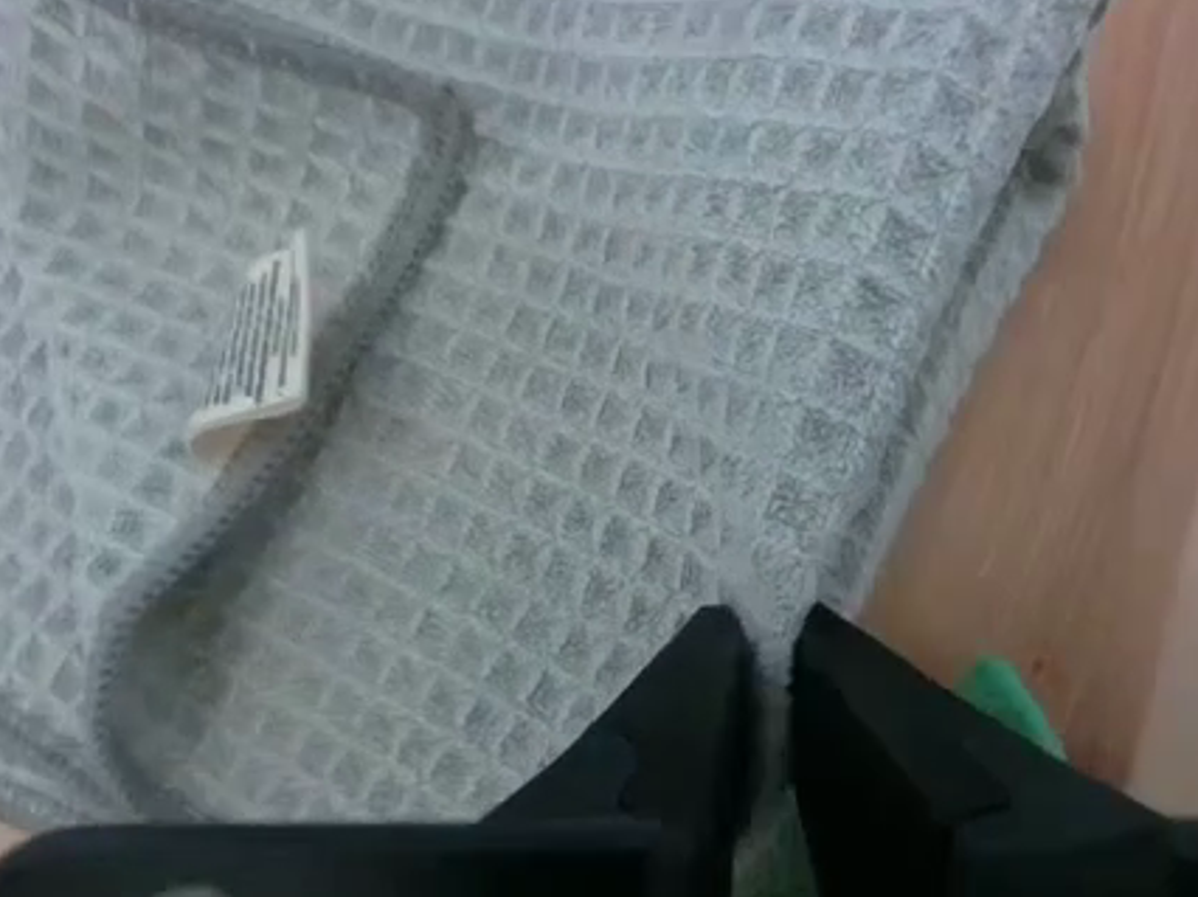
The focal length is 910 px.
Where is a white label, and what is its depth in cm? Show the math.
Location: (262, 364)
Opposite edges: (230, 454), (305, 261)
Span in pixels = sqrt((305 - 230)^2 + (454 - 261)^2) = 207 px
Physical span: about 2.9 cm
Depth = focal length * physical span / span in pixels = 910 * 2.9 / 207 = 12.7 cm
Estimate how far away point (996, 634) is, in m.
0.126
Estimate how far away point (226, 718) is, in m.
0.132
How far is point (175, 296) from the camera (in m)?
0.137
